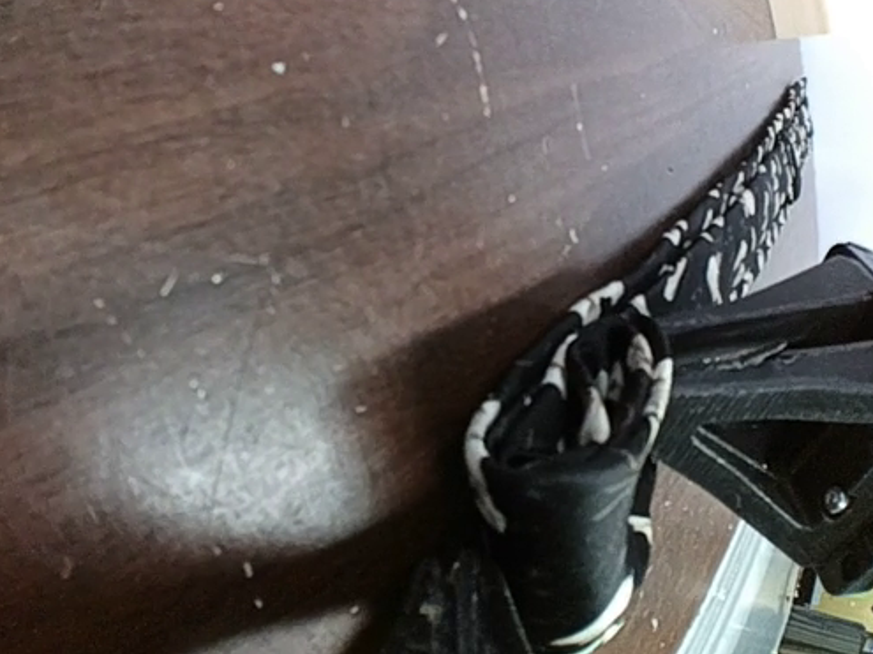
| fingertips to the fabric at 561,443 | 0.030 meters. |
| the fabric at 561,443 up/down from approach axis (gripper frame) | Up by 0.021 meters. |
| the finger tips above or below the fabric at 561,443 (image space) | Below. |
